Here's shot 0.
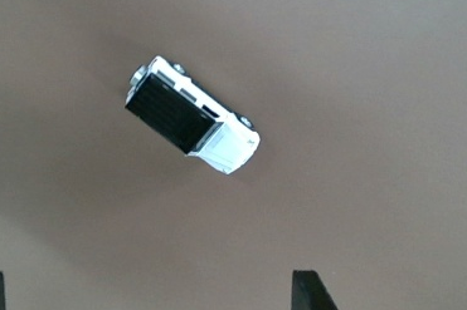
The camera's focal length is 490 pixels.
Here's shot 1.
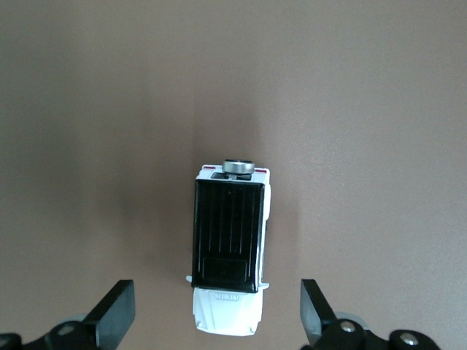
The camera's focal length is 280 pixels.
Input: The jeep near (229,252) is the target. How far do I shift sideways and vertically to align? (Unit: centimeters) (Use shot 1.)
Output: 0.7 centimetres to the right, 1.6 centimetres up
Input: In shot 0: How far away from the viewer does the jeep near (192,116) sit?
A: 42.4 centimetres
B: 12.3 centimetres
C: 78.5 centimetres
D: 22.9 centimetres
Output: A
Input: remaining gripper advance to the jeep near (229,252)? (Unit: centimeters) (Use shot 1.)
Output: 1.1 centimetres
